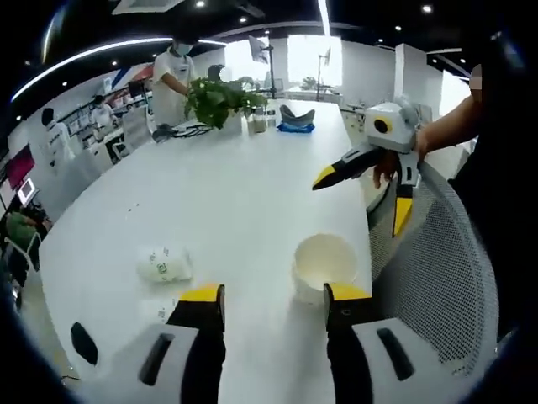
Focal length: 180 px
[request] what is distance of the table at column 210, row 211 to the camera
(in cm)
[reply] Roughly 39.6 centimetres
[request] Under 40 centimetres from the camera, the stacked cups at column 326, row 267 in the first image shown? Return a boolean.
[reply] True
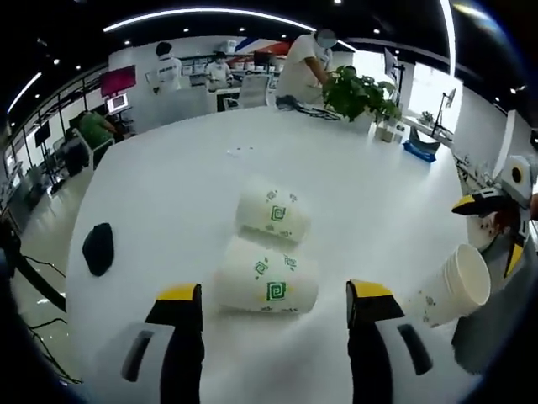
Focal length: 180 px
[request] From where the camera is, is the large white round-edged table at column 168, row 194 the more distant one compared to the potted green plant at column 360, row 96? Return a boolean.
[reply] False
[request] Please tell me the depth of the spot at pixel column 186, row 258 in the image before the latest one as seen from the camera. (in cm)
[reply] Roughly 26.5 centimetres
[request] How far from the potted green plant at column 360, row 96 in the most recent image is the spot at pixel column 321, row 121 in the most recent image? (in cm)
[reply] Roughly 25.2 centimetres
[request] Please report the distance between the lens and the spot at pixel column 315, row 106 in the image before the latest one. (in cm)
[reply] Roughly 143.0 centimetres
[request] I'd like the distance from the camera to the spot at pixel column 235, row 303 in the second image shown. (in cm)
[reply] Roughly 13.2 centimetres
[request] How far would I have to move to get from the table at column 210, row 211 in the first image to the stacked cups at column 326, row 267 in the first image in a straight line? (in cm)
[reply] Roughly 29.8 centimetres
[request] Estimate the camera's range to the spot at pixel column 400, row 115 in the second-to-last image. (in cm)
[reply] Roughly 17.2 centimetres
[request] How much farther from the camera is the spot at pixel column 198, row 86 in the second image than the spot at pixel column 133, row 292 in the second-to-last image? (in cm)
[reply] 56.7 centimetres
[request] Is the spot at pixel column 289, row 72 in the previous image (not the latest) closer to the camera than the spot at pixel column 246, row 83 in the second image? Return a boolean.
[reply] False
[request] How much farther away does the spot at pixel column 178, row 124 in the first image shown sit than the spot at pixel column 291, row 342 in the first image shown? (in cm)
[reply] Roughly 99.0 centimetres
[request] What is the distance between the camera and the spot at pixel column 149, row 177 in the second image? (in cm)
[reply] Roughly 35.4 centimetres
